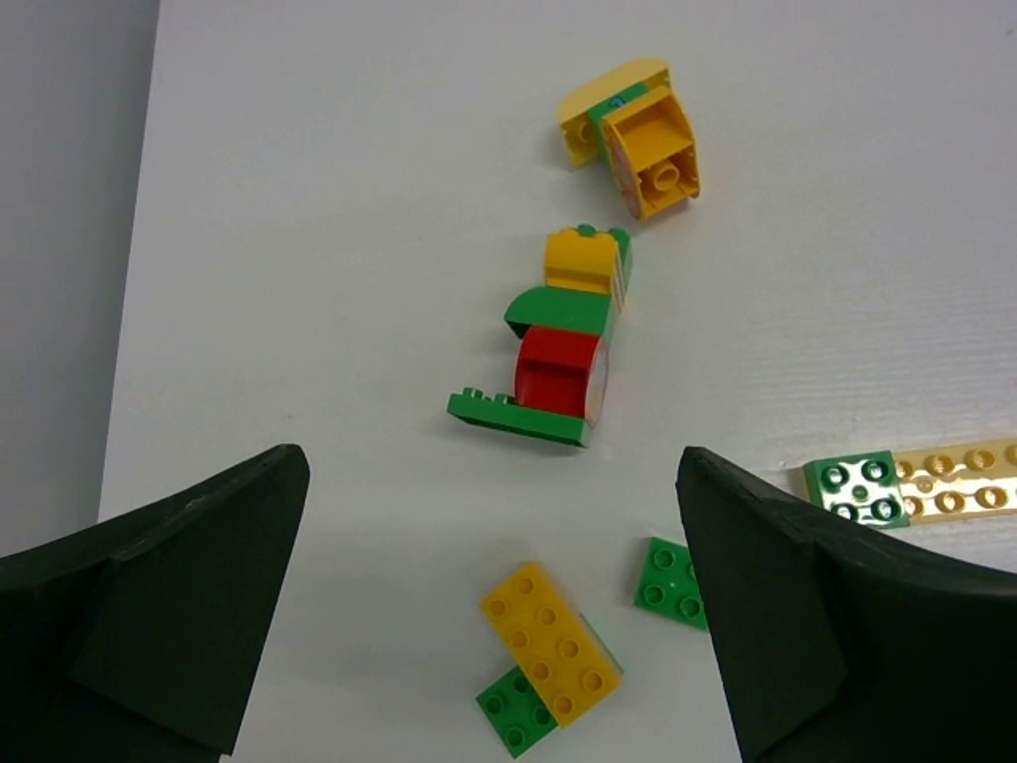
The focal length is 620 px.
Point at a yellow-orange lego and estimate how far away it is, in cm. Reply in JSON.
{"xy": [636, 134], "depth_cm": 29.6}
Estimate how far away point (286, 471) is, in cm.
13.9
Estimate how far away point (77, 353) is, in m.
0.441
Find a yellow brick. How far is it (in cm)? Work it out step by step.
Position in the image: (552, 641)
Edge pixels: (502, 582), (595, 704)
Span in pixels = √((595 - 502)² + (704 - 582)²) = 153 px
Physical span ≈ 6.3 cm
Distance = focal length · physical span / span in pixels = 620 · 6.3 / 153 = 25.5 cm
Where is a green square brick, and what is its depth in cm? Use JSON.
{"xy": [676, 580], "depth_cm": 27.2}
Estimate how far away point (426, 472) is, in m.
0.330
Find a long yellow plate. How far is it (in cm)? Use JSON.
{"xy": [962, 479], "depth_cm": 26.4}
